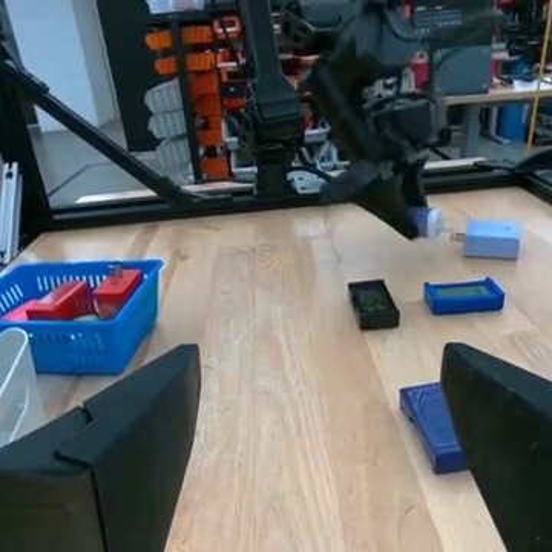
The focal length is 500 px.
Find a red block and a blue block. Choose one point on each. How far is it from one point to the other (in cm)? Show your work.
Red block: at (114, 290), depth ≈ 40.7 cm
Blue block: at (420, 399), depth ≈ 31.4 cm
Difference across the image ≈ 23.4 cm
Depth difference = 40.7 - 31.4 = 9.3 cm
Straight-line distance = √(difference across the image² + depth difference²) = √(23.4² + 9.3²) = 25.2 cm
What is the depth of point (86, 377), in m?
0.397
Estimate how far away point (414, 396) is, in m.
0.316
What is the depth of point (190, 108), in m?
2.594
